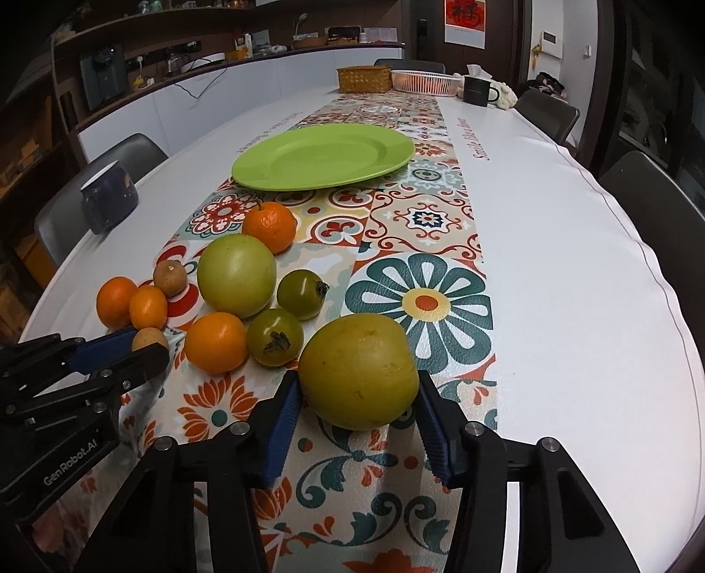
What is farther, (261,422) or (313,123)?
(313,123)

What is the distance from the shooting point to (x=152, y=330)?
0.441ft

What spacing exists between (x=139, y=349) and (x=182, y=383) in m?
0.034

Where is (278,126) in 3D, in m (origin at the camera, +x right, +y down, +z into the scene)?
(-0.160, -0.362, 0.453)

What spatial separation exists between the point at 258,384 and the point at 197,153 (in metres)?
0.522

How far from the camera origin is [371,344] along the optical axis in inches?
3.75

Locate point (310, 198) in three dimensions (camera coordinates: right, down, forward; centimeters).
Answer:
(-4.4, -10.1, 24.4)

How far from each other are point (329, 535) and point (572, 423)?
14.0cm

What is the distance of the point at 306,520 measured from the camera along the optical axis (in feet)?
0.299

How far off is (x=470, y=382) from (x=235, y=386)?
126 millimetres

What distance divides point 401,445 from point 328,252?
13.8cm

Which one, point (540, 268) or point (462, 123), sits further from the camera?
point (462, 123)

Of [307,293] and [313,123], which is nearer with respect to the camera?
[307,293]

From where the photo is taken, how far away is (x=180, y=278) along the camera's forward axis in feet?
0.559

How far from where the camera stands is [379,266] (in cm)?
18.2

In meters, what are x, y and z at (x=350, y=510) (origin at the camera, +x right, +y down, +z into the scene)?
(-0.003, 0.091, 0.094)

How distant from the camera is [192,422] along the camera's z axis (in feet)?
0.393

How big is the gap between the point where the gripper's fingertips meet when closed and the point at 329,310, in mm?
49

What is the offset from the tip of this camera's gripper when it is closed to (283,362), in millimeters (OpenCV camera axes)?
(-38, -7, 3)

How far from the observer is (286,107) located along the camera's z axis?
2.001ft

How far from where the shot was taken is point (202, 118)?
94.1cm

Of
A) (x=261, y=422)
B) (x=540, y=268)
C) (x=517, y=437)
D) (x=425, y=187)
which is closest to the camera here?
(x=261, y=422)

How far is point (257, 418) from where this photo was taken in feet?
0.272

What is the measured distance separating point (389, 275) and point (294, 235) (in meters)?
0.075

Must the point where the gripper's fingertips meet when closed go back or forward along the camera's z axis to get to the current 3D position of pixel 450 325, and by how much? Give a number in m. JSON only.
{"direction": "forward", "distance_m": 0.022}

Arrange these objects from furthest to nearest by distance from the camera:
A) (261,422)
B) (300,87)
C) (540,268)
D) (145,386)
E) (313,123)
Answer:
(300,87) > (313,123) > (540,268) > (145,386) > (261,422)

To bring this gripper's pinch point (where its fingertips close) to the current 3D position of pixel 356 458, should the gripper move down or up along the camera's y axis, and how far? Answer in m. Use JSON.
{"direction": "down", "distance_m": 0.034}
